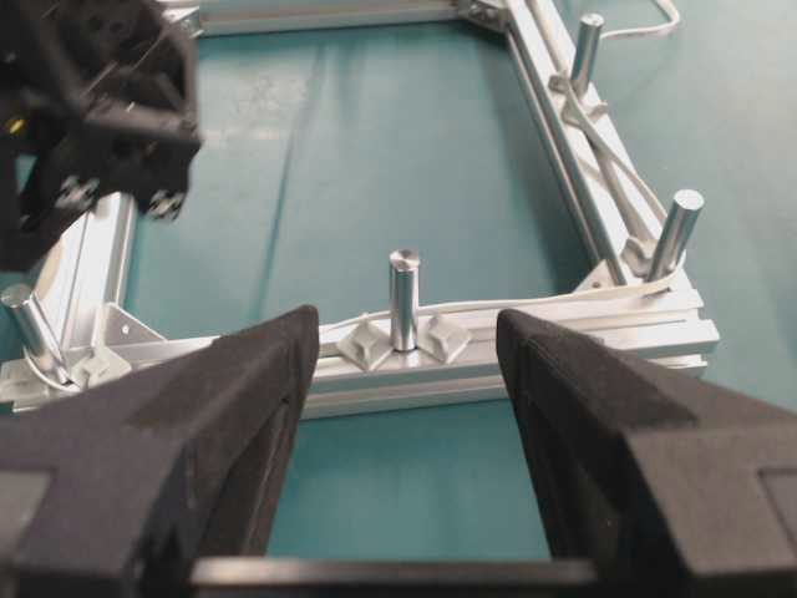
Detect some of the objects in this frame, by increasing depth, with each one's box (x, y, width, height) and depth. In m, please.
silver metal peg: [0, 284, 71, 100], 0.295 m
silver metal peg: [390, 249, 30, 102], 0.309 m
silver metal peg: [646, 189, 59, 93], 0.329 m
aluminum frame: [0, 0, 720, 419], 0.374 m
white cable: [36, 237, 28, 61], 0.380 m
silver metal peg: [570, 14, 35, 84], 0.425 m
white cable: [562, 76, 104, 147], 0.450 m
white cable: [600, 0, 81, 41], 0.589 m

